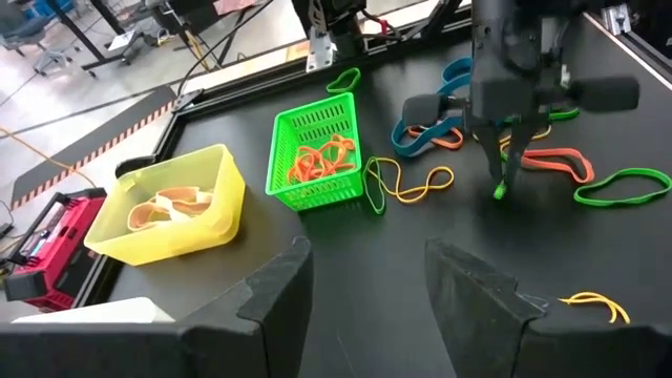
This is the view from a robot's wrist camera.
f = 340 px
Query: The yellow basket at column 204, row 168, relative to the gripper: left side or right side?
Result: left
Query: Robot, how far are your fingertips from the green basket at column 307, row 126? Measure in cm. Digits only.
Result: 39.7
Query: How far does the hand need to go straight ahead to be even with the yellow basket at column 204, row 168? Measure in cm. Digits only.
Result: 36.8
